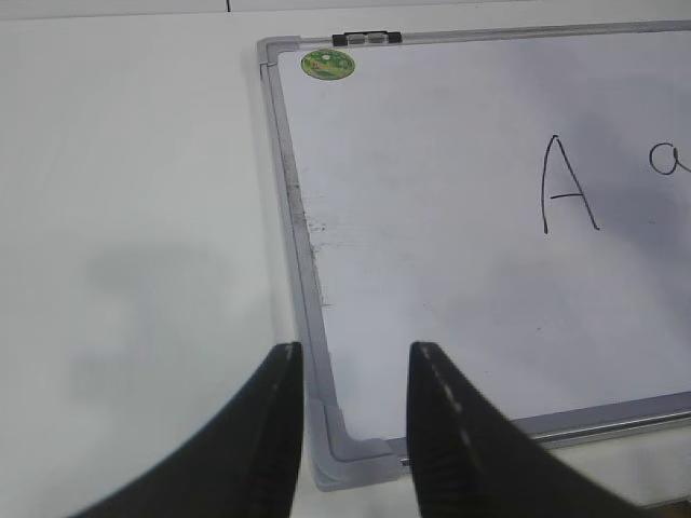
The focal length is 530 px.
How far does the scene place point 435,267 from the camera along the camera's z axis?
15.09 inches

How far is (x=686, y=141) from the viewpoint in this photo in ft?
1.607

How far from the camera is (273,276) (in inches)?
14.91

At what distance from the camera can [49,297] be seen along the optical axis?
1.170 feet

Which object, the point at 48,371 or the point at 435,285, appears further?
the point at 435,285

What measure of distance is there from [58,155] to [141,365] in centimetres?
21.3

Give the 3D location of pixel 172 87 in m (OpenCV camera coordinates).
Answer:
(-0.164, -0.145, 0.505)

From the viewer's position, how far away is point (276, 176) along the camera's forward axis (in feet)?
1.443

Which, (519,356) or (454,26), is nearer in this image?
(519,356)

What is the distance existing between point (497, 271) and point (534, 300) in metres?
0.032

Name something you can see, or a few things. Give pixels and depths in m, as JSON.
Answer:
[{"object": "board", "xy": [432, 162], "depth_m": 0.453}]

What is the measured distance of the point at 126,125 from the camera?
468mm

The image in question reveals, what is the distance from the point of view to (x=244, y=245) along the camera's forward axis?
0.395 m

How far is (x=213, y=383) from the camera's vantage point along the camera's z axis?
1.071 feet

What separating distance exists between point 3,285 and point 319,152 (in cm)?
25.0

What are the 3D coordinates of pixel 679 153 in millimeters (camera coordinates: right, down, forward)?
(298, -78, 478)

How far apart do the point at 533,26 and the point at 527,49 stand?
54mm
